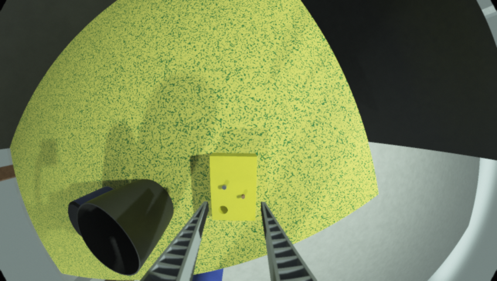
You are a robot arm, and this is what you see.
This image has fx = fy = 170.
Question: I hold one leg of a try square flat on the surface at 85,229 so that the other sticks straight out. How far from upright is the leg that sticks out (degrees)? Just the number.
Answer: 90

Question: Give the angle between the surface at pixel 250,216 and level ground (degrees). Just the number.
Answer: 0

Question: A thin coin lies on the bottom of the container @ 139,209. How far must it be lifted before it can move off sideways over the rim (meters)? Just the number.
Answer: 0.132

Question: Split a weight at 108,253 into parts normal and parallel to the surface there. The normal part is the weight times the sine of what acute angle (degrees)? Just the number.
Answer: 0

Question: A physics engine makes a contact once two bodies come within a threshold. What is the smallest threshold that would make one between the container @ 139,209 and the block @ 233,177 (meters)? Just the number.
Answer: 0.075

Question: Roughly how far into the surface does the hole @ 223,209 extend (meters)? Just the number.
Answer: 0.011

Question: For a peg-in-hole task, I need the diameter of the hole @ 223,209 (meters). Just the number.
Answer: 0.015

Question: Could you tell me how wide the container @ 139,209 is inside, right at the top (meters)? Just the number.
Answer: 0.109

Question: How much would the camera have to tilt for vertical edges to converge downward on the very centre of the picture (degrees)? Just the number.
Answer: 4

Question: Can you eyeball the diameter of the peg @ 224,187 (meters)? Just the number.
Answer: 0.007

